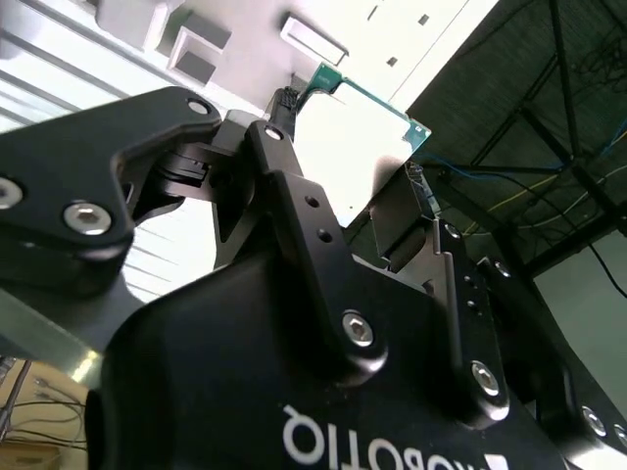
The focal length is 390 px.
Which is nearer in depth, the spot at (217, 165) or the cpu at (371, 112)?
Going with the spot at (217, 165).
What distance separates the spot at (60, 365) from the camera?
6.3 centimetres, roughly.
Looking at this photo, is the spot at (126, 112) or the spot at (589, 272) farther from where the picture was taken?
The spot at (589, 272) is farther.
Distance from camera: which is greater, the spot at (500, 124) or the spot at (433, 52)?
My answer is the spot at (500, 124).
